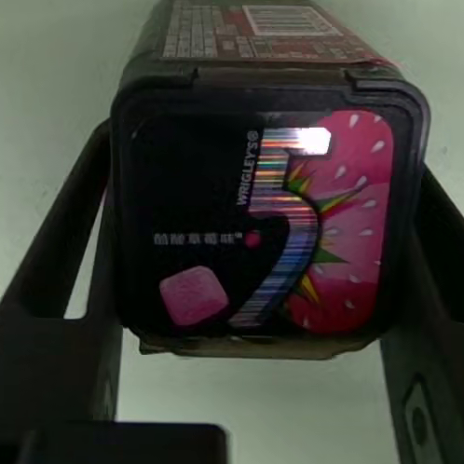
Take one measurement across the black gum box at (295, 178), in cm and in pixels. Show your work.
True size ≈ 4.6 cm
Edge pixels: (112, 174), (419, 181)
Size in pixels = √((419 − 112)² + (181 − 174)²) = 307 px
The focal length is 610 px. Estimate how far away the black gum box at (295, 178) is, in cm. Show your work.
Depth = focal length × true size / size in pixels = 610 × 4.6 / 307 = 9.1 cm
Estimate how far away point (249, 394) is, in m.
0.198
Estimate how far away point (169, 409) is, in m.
0.207
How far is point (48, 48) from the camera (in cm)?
16.4
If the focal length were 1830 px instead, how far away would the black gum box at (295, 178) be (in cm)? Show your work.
Depth = focal length × true size / size in pixels = 1830 × 4.6 / 307 = 27.4 cm
